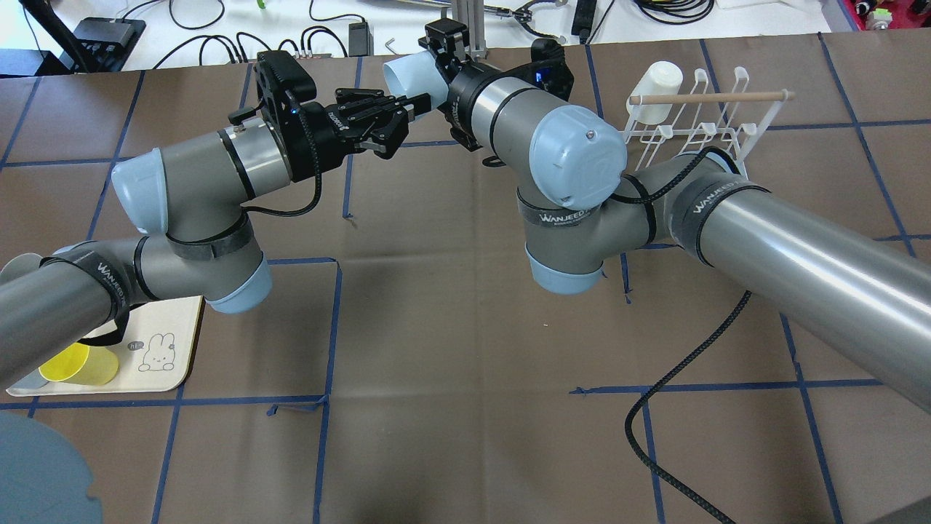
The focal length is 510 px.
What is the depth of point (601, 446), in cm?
74.4
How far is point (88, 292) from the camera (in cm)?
48.3
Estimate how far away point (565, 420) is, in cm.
76.5
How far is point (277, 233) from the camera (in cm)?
92.2
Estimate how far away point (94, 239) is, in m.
0.943
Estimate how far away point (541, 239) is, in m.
0.481
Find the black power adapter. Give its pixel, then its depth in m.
(361, 40), 1.201 m
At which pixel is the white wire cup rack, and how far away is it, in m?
(742, 108), 0.983 m
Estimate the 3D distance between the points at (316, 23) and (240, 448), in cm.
97.2
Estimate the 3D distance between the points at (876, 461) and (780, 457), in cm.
13.0
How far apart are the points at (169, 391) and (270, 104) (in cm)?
55.9
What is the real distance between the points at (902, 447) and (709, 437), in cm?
27.0
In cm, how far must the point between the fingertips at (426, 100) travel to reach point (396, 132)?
8.2
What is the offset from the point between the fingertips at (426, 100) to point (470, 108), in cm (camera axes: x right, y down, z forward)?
5.3, 4.0, -9.9
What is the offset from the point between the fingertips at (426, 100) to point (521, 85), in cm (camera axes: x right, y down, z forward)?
9.9, 3.0, -13.9
